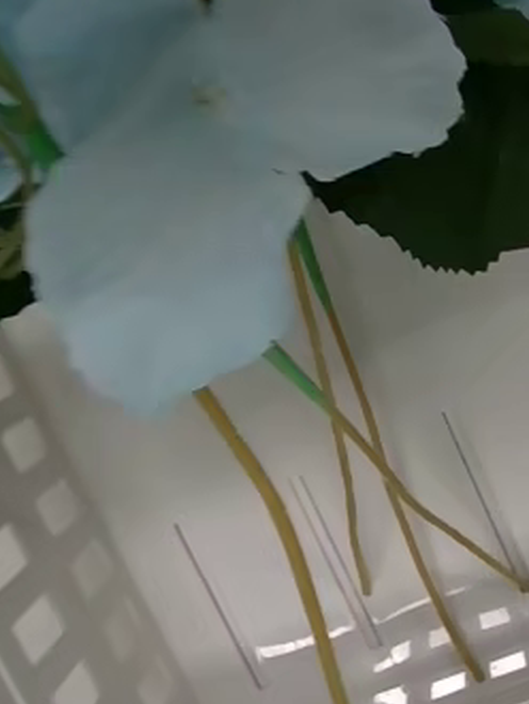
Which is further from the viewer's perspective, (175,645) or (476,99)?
(175,645)

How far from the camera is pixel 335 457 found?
0.987 ft

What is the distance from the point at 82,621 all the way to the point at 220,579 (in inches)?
2.21

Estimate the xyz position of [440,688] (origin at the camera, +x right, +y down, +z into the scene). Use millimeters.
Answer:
(66, 127, 309)

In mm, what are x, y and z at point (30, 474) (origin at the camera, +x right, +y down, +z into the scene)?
(-81, 43, 292)

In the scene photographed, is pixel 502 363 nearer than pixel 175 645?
Yes

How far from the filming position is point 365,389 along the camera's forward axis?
295 millimetres

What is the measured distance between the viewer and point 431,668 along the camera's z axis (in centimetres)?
30.9

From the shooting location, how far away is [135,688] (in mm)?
295

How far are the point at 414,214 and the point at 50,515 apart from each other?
164 millimetres

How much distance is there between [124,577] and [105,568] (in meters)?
0.011

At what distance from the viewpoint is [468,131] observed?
0.746 ft

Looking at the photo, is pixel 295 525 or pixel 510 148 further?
pixel 295 525

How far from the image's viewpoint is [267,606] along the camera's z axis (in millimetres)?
315

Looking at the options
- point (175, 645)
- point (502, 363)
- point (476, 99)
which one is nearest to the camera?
point (476, 99)

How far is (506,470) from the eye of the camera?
292mm

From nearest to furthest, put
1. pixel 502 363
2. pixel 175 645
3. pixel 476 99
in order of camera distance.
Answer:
pixel 476 99
pixel 502 363
pixel 175 645

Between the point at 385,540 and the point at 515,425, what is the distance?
0.063m

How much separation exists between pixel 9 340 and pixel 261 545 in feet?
0.393

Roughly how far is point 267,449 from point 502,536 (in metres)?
0.090

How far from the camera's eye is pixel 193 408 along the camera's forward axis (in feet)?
1.004

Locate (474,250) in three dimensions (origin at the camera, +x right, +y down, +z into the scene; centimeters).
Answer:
(5.8, -2.8, 23.2)

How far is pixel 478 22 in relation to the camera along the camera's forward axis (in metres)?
0.205
